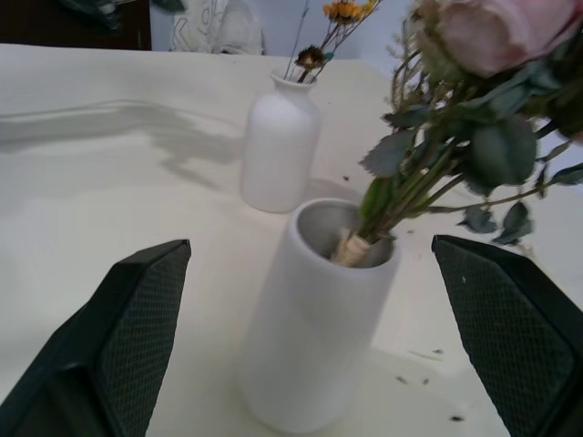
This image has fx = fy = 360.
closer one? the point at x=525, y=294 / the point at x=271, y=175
point at x=525, y=294
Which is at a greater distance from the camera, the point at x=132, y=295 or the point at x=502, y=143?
point at x=502, y=143
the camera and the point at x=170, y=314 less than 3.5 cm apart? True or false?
False
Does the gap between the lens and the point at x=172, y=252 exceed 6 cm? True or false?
True
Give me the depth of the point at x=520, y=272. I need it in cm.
7
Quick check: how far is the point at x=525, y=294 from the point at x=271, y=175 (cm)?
31
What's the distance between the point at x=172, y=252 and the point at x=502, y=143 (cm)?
13
